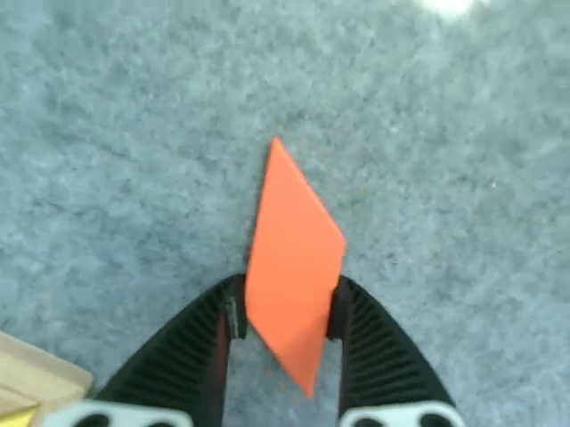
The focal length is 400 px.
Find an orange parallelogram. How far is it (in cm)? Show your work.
Position in the image: (297, 248)
Edges: (249, 259), (338, 275)
Apparent size = sqrt((338 - 249)**2 + (275 - 259)**2) = 90 px
Physical size ~ 2.6 cm
Depth = focal length * physical size / apparent size = 400 * 2.6 / 90 = 11.6 cm
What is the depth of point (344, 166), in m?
0.118
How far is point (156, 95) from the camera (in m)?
0.111
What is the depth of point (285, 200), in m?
0.112
